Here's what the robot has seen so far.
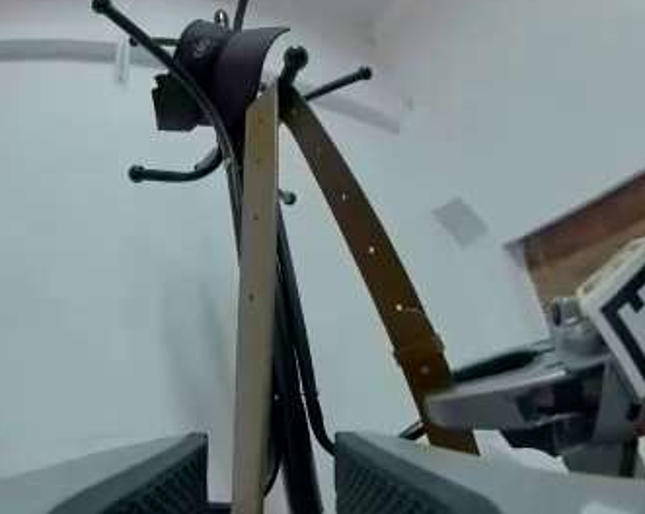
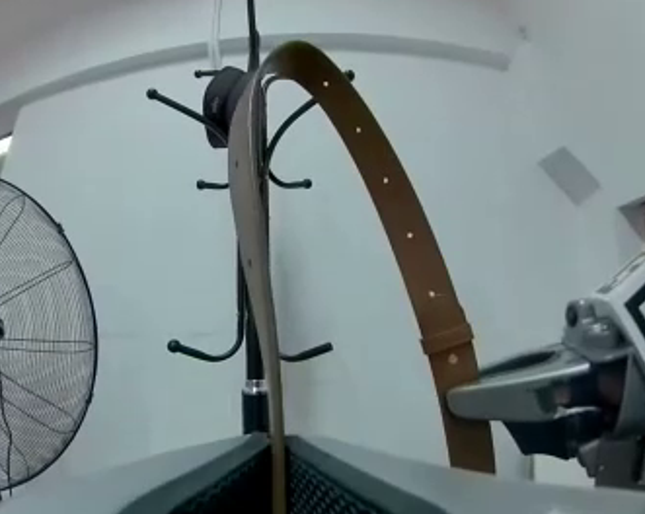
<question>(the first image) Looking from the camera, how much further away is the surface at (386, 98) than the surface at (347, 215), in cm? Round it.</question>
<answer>around 130 centimetres</answer>
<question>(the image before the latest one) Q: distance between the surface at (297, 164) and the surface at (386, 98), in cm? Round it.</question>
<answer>around 90 centimetres</answer>
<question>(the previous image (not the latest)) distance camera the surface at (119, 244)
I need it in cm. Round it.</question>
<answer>around 54 centimetres</answer>
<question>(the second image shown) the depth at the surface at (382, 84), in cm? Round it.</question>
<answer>around 109 centimetres</answer>
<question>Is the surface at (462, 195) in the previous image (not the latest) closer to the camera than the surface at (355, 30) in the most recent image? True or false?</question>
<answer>false</answer>
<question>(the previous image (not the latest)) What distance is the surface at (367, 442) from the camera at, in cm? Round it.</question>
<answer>around 8 centimetres</answer>
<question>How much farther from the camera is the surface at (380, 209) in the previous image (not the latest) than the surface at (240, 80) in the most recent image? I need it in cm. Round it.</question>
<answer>64 centimetres</answer>
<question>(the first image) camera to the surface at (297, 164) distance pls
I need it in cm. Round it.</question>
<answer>around 97 centimetres</answer>
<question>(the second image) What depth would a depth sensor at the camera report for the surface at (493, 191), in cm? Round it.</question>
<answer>around 102 centimetres</answer>
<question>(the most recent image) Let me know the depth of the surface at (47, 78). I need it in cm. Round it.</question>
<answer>around 94 centimetres</answer>
